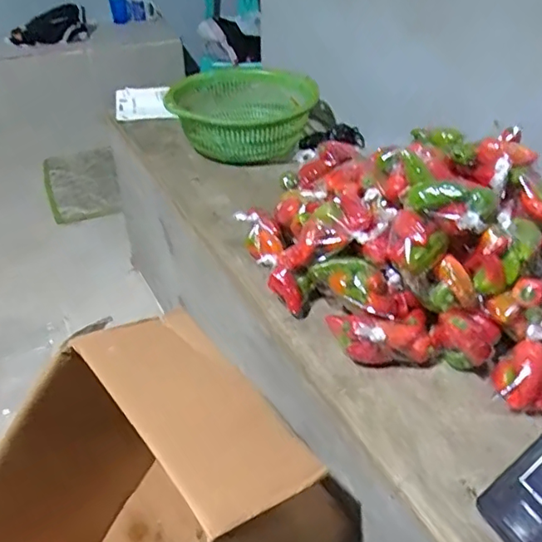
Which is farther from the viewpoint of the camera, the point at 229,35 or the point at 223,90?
the point at 229,35

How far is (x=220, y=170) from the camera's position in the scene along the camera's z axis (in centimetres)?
109.3

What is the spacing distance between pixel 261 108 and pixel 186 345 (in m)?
0.664

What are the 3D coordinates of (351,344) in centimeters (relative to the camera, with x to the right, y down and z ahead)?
(9.8, 9.0, 66.8)

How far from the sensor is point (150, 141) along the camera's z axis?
1.224 metres

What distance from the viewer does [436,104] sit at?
1380mm

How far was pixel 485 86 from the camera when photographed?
4.401ft

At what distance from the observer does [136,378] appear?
2.248ft

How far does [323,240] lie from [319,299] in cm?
9.9

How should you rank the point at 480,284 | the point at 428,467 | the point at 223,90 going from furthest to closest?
1. the point at 223,90
2. the point at 480,284
3. the point at 428,467

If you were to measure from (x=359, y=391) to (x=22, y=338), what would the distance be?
0.945m

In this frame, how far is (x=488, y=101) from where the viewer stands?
1349 millimetres

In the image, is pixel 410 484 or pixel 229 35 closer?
pixel 410 484

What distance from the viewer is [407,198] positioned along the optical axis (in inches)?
27.51

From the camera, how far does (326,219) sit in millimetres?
756

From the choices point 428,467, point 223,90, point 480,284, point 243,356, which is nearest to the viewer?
point 428,467

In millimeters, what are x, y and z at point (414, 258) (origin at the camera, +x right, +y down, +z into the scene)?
(173, -16, 655)

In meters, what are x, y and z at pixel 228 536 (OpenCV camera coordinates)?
(-0.039, 0.240, 0.493)

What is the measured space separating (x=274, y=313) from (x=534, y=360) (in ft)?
1.102

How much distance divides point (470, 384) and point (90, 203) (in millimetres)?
1509

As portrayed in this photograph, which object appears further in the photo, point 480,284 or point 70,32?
point 70,32

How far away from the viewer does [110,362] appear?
0.683m

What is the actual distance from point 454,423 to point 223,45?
2056 mm
